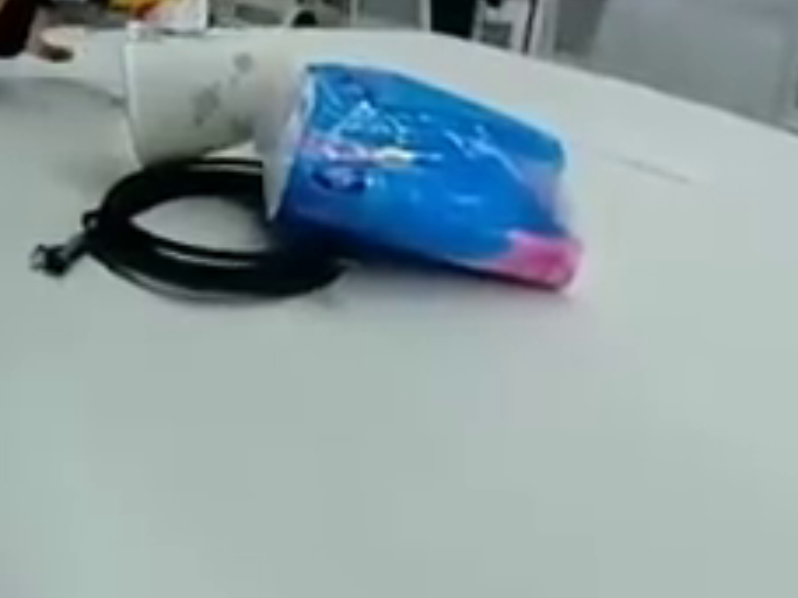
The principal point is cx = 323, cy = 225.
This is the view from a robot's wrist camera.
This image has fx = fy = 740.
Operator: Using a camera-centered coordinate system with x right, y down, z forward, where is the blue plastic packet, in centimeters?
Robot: [0.5, -3.0, 31.2]
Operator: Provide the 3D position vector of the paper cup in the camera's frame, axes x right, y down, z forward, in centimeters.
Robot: [-9.2, -7.0, 35.8]
